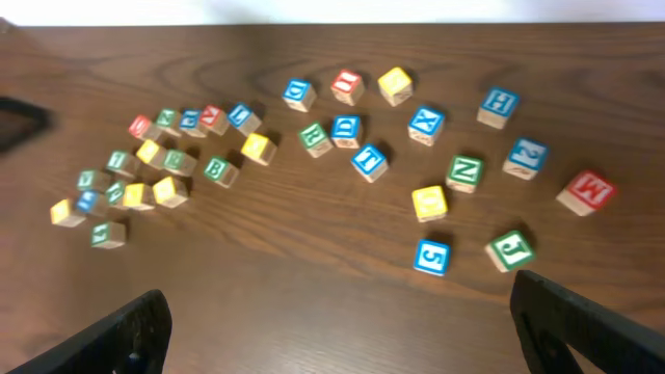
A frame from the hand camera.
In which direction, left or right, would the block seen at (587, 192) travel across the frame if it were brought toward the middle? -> Left
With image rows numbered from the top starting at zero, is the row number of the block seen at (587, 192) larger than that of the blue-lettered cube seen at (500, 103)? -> Yes
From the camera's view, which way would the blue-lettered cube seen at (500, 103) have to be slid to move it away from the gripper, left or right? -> Right
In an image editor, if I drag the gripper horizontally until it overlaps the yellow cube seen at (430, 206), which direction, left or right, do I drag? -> Right
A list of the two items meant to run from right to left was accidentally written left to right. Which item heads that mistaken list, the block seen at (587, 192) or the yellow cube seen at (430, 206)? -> The yellow cube
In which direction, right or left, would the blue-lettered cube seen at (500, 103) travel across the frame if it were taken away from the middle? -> Right
